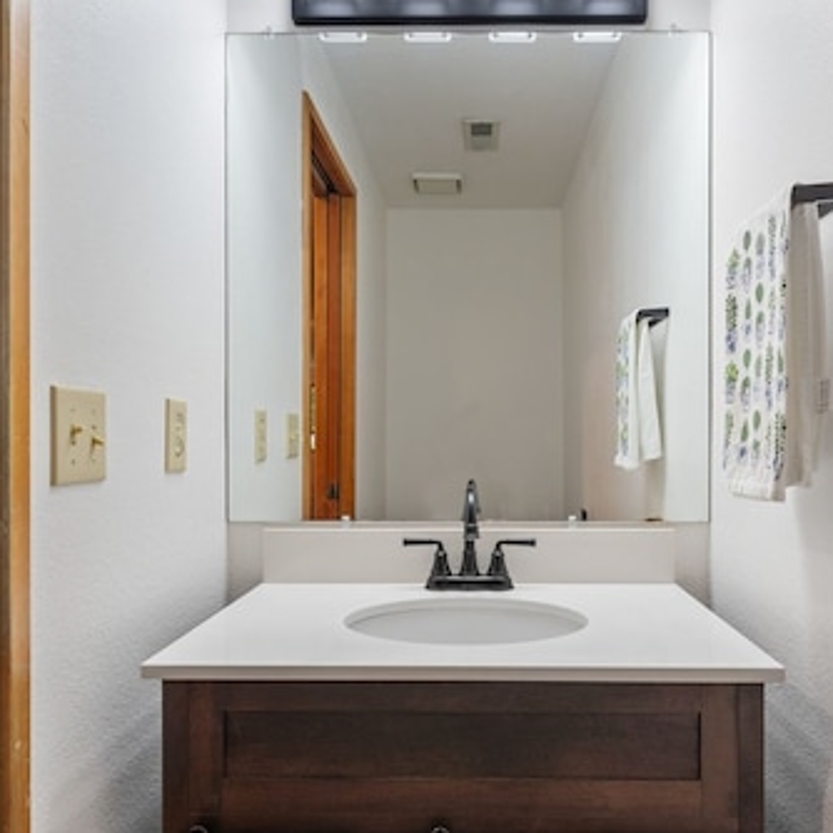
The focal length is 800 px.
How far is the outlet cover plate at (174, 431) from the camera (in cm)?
139.4
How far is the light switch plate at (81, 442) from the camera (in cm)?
102.4
